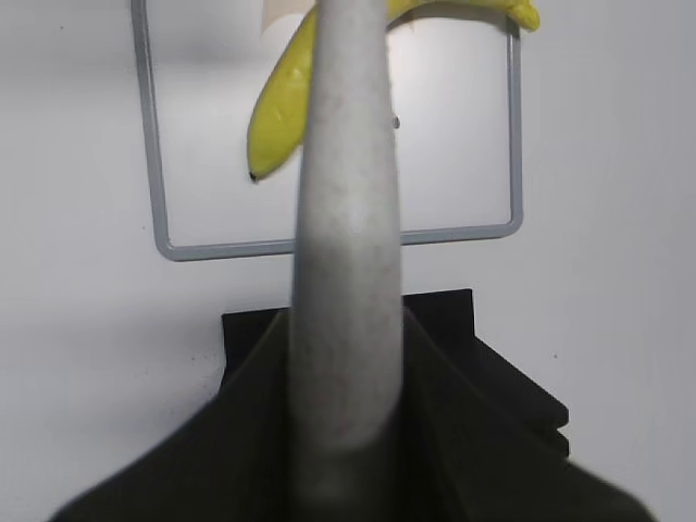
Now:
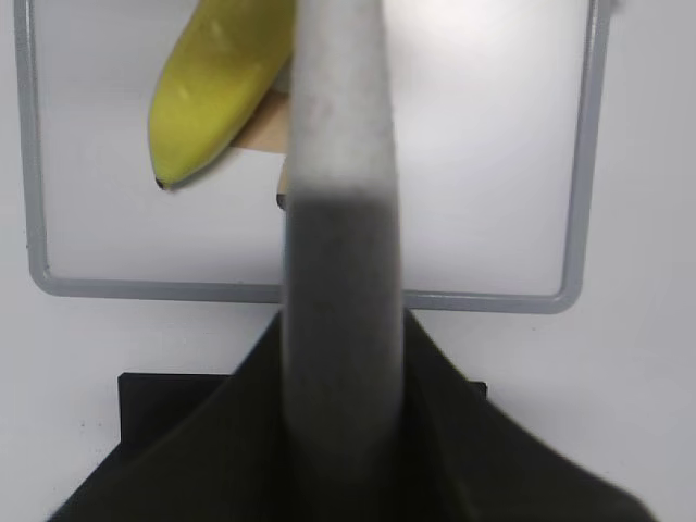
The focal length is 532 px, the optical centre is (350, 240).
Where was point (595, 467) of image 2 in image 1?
[541, 333]
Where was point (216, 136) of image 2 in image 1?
[297, 139]
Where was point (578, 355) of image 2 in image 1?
[522, 261]
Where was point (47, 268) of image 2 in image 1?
[168, 240]
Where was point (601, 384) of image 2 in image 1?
[538, 278]
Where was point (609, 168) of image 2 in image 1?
[527, 141]
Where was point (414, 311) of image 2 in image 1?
[419, 245]
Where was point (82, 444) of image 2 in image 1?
[193, 372]
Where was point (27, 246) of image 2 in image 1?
[148, 230]
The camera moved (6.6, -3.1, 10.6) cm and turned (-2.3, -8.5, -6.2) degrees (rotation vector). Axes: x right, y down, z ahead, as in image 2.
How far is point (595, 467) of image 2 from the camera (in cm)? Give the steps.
Match in image 1: (541, 333)
Lens distortion: small
Without the rotation = (541, 333) rotated by (2.3, 8.5, 6.2) degrees = (623, 342)
Disparity in y = 342 - 467 = -125 px
Pixels from centre = 342 - 240 = 102 px
Depth = (focal length × move down - pixels from centre × move ahead) / disparity = (532 × (-3.1) - 102 × 10.6) / (-125) = (-1649.2 - 1081.2) / (-125) = -2730.4 / (-125) = 21.8 cm
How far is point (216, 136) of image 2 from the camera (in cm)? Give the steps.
Match in image 1: (297, 139)
Lens distortion: small
Without the rotation = (297, 139) rotated by (2.3, 8.5, 6.2) degrees = (388, 116)
Disparity in x = 388 - 216 = 172 px
Pixels from centre = 388 - 350 = 38 px
Depth = (focal length × move right - pixels from centre × move ahead) / disparity = (532 × 6.6 - 38 × 10.6) / 172 = (3511.2 - 402.8) / 172 = 3108.4 / 172 = 18.1 cm
